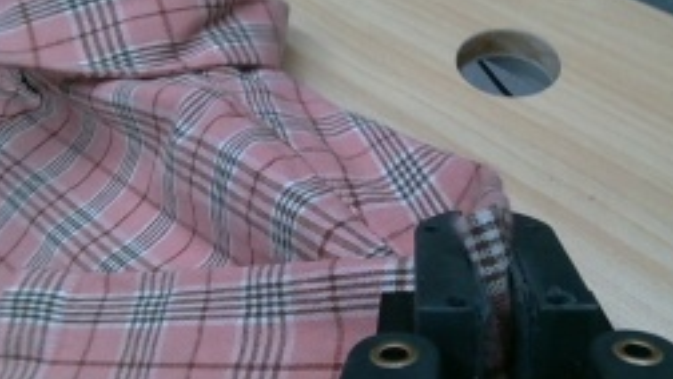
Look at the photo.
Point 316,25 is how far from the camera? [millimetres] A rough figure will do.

Looks like 306 mm.

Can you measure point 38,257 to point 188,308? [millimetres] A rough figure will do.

Just about 66 mm.

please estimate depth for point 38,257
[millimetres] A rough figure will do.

The depth is 226 mm.

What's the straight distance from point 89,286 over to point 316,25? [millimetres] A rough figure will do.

Roughly 168 mm.

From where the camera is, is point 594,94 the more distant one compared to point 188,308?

Yep.

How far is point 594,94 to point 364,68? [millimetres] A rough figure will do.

About 109 mm apart.

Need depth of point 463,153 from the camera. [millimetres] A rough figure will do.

Looks like 242 mm.

